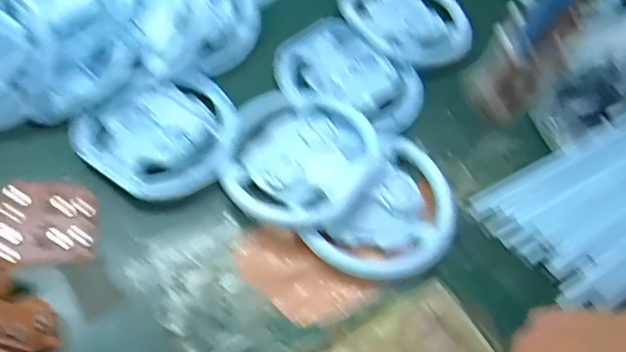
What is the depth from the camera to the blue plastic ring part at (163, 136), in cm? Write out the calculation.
Edge pixels: (91, 167), (231, 100)
Physical span across the view: about 10.4 cm
Span in the image = sqrt((231 - 91)^2 + (167 - 100)^2) = 155 px
Focal length: about 520 px
Depth = focal length * physical span / span in the image = 520 * 10.4 / 155 = 34.9 cm
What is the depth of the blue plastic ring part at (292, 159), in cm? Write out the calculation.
Edge pixels: (222, 166), (384, 165)
Physical span across the view: about 10.9 cm
Span in the image = sqrt((384 - 222)^2 + (166 - 165)^2) = 162 px
Depth = focal length * physical span / span in the image = 520 * 10.9 / 162 = 35.0 cm
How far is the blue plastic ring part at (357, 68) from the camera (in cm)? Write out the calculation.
Edge pixels: (278, 46), (422, 107)
Physical span across the view: about 11.9 cm
Span in the image = sqrt((422 - 278)^2 + (107 - 46)^2) = 156 px
Depth = focal length * physical span / span in the image = 520 * 11.9 / 156 = 39.7 cm
